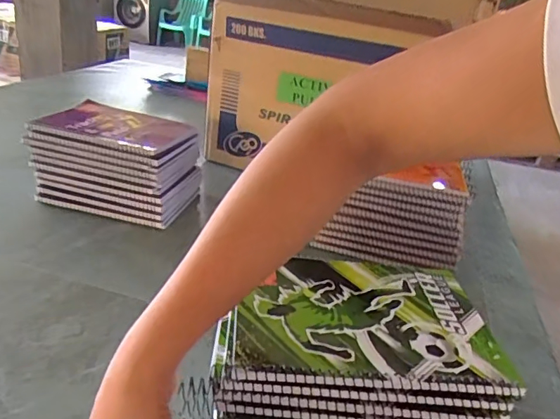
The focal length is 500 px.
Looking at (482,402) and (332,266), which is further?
(332,266)

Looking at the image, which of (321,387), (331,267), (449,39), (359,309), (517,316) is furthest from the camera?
(517,316)

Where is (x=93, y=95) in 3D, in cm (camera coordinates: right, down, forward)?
(-51.0, -31.2, 135.4)

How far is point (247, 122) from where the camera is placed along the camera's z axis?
91.7cm

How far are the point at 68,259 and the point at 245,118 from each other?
43.2 cm

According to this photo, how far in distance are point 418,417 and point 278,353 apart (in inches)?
4.12

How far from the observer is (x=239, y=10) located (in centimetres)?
81.7

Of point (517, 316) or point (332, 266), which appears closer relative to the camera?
point (332, 266)

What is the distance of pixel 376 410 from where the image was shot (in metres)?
0.332

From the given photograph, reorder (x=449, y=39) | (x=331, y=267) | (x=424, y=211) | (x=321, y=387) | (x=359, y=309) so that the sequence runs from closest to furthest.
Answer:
(x=449, y=39)
(x=321, y=387)
(x=359, y=309)
(x=331, y=267)
(x=424, y=211)

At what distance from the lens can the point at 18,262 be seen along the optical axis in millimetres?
591

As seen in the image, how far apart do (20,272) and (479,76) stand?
53.0 cm

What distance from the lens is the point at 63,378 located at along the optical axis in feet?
1.430

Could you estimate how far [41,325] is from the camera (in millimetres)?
498

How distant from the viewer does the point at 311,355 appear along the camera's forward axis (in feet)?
1.093

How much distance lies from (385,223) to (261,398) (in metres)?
0.408

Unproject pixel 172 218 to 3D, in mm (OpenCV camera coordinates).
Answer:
(-159, 14, 735)

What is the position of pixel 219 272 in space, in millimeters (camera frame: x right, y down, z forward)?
(-37, 38, 299)

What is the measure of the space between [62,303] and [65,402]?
0.144 metres

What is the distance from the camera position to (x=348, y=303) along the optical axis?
398 millimetres

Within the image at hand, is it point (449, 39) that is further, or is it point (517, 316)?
point (517, 316)

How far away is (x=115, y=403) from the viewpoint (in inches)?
11.10

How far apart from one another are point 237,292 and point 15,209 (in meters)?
0.540
